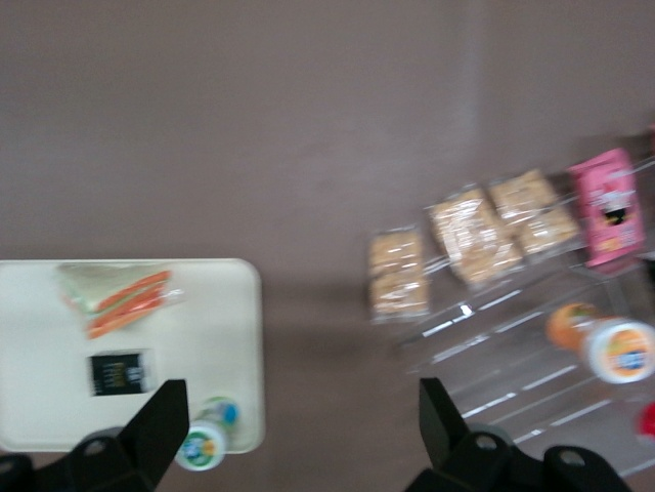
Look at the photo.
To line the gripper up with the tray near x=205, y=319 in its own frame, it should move 6 in left and 4 in down.
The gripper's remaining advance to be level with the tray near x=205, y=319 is 14 in.
